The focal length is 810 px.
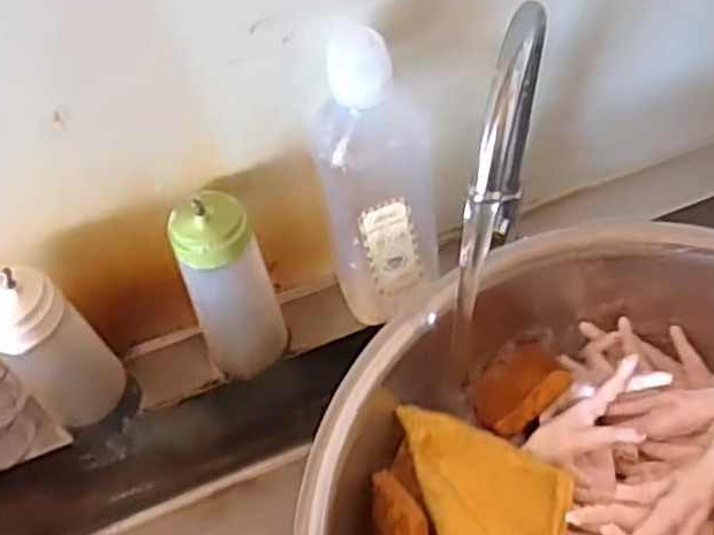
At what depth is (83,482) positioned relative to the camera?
76.2 centimetres

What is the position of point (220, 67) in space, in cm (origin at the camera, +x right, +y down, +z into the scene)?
(-8.7, -12.8, 52.4)

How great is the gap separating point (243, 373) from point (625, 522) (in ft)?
1.10

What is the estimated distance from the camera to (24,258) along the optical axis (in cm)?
58.4

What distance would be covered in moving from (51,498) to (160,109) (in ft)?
1.33

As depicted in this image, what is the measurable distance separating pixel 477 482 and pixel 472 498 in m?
0.01

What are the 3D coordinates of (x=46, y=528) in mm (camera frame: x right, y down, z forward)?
(-285, 241, 771)

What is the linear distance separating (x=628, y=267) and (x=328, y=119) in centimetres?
27.7

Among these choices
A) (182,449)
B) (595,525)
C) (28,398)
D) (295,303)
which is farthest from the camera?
(182,449)

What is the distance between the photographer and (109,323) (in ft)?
2.23

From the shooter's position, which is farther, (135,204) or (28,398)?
(28,398)

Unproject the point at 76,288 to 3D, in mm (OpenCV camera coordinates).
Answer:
(-214, 16, 637)

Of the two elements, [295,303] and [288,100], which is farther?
[295,303]

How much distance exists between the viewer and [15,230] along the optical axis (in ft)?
1.87

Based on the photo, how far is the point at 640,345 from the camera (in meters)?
0.62

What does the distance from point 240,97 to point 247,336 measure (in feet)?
0.64

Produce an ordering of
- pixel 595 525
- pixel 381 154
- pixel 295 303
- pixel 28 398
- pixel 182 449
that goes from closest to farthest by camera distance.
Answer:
pixel 595 525 → pixel 381 154 → pixel 28 398 → pixel 295 303 → pixel 182 449

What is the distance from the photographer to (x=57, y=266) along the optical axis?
0.61 meters

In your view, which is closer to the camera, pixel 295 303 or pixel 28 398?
pixel 28 398

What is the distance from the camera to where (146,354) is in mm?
768

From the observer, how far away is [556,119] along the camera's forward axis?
0.68 meters

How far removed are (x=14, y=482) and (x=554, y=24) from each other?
1.882 feet

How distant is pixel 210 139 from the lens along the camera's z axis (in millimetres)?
568
